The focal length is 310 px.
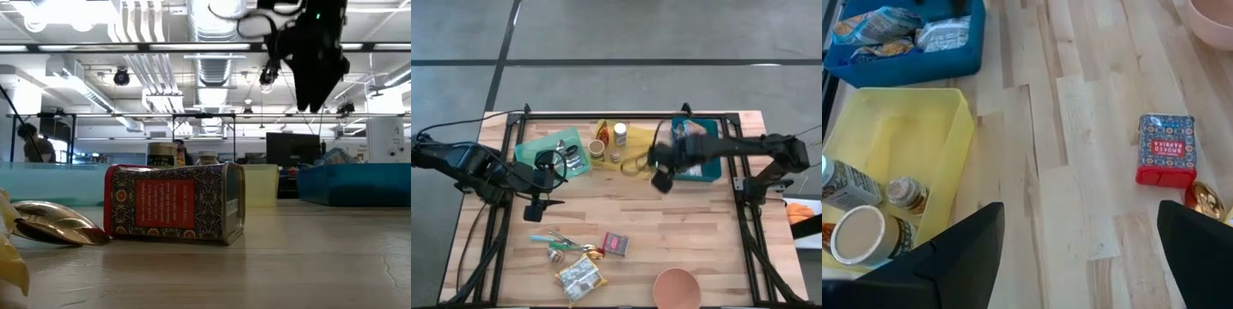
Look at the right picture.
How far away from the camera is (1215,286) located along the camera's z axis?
0.07m

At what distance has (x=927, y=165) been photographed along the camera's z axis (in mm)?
475

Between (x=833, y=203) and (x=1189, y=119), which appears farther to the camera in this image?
(x=833, y=203)

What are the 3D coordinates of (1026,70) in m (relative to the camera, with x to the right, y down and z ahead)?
(-0.001, -0.139, 0.516)

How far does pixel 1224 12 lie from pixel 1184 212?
0.51m

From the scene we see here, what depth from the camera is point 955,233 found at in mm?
81

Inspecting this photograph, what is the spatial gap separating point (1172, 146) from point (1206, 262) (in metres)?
0.31

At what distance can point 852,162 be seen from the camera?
0.50 metres

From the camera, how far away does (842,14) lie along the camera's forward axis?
0.59m

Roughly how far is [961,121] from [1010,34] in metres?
0.22

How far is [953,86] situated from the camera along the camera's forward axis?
0.54m

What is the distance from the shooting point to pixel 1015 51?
54.3 cm

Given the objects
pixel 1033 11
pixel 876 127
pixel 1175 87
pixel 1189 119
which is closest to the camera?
pixel 1189 119

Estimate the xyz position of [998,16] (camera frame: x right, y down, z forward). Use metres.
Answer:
(-0.053, -0.262, 0.594)

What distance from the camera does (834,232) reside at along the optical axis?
1.053 ft

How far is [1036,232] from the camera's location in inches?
15.30

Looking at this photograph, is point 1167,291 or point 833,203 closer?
point 1167,291

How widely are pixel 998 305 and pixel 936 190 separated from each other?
156 millimetres

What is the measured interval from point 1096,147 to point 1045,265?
0.17 meters

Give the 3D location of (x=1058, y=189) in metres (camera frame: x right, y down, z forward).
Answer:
(0.042, 0.047, 0.408)

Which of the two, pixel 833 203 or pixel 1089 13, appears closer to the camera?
pixel 833 203

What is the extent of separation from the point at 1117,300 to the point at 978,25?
481mm

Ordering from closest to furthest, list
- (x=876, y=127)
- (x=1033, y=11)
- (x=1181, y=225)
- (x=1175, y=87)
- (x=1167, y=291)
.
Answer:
(x=1181, y=225)
(x=1167, y=291)
(x=1175, y=87)
(x=876, y=127)
(x=1033, y=11)
